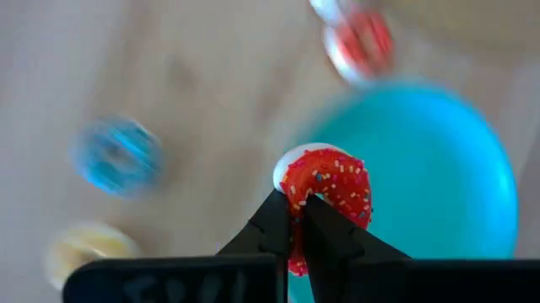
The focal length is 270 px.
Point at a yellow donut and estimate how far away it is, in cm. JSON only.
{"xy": [93, 241], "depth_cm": 18.7}
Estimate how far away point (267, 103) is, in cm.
22.4
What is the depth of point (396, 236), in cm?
24.7
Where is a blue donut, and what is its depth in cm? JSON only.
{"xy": [119, 151], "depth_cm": 18.5}
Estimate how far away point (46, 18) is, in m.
0.18
